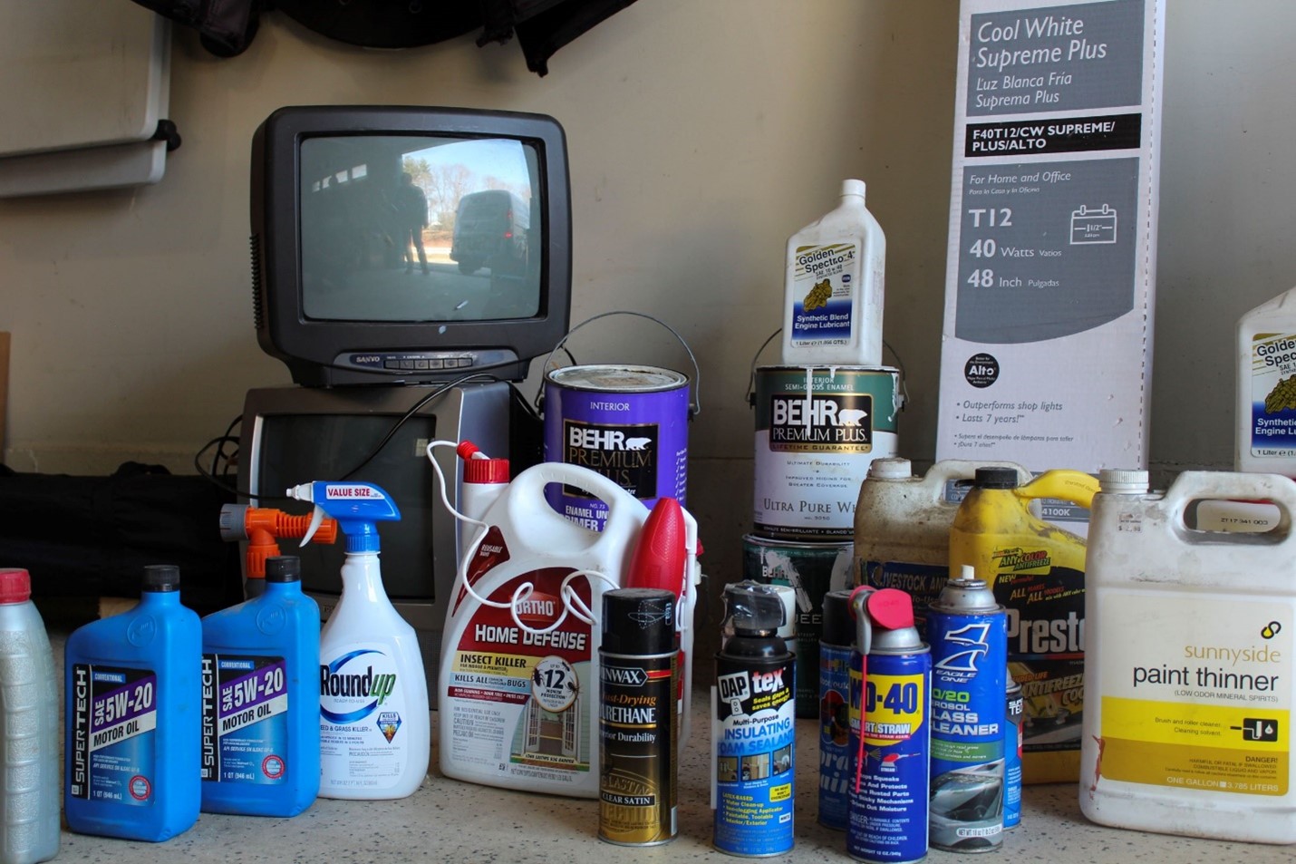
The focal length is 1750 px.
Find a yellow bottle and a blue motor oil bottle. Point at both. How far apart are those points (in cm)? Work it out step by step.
Yellow bottle: pixel (1033, 602), depth ~ 168.0 cm
Blue motor oil bottle: pixel (134, 718), depth ~ 152.4 cm
Gap in the image plane ~ 82.4 cm
Depth gap = 168.0 - 152.4 = 15.6 cm
Straight-line distance = sqrt(gap in the image plane**2 + depth gap**2) = sqrt(82.4**2 + 15.6**2) = 83.9 cm
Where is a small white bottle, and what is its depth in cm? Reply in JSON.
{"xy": [836, 286], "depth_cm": 201.7}
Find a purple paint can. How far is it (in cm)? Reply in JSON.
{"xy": [617, 433], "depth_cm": 191.8}
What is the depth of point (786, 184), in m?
2.28
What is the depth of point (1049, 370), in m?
1.99
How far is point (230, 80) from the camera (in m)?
2.63
